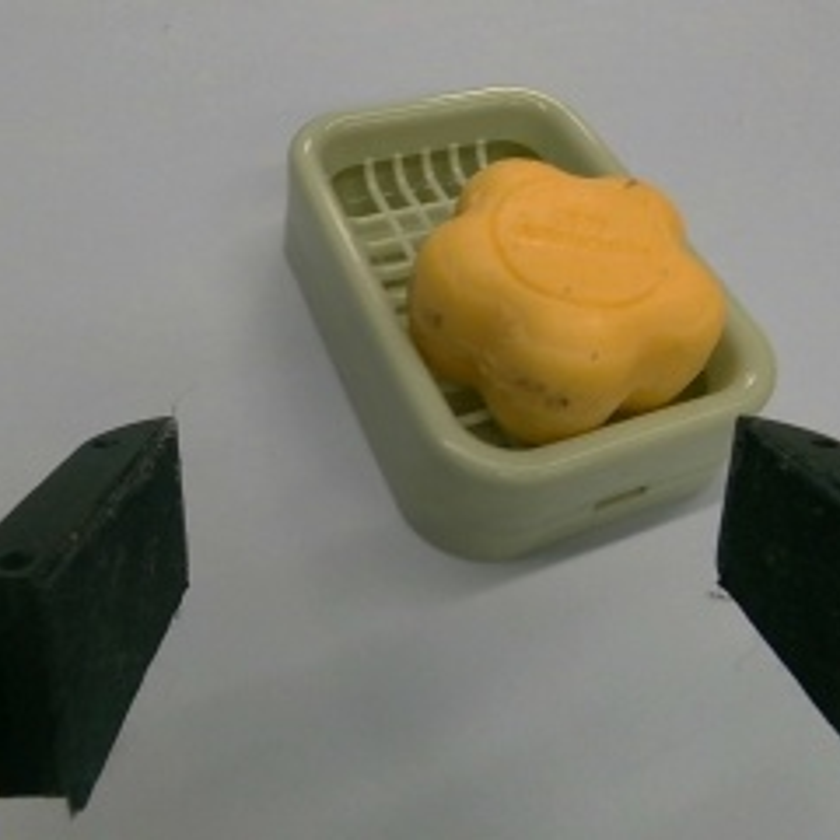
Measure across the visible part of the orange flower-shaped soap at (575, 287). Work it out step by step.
Physical size ≈ 5.8 cm
Opposite edges: (480, 394), (660, 193)
Size in the image = √((660 - 480)² + (394 - 193)²) = 270 px
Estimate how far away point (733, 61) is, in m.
0.302
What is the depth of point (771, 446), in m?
0.086
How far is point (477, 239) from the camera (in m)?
0.151
